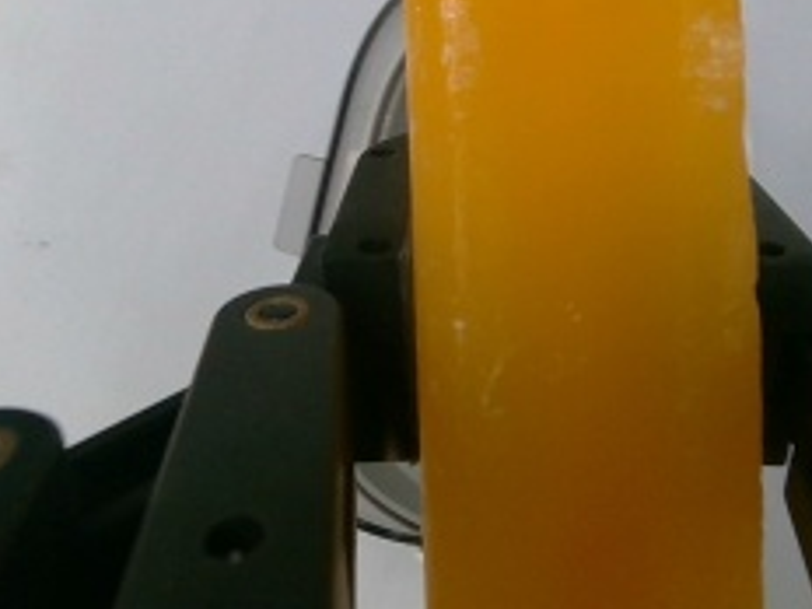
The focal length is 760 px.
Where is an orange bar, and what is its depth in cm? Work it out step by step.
Location: (586, 246)
Edges: (413, 222), (745, 210)
Apparent size = √((745 - 413)² + (222 - 210)²) = 332 px
True size ≈ 3.4 cm
Depth = focal length · true size / apparent size = 760 · 3.4 / 332 = 7.8 cm
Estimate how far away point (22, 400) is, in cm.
22.6
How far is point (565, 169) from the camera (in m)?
0.075
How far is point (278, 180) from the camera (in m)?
0.224
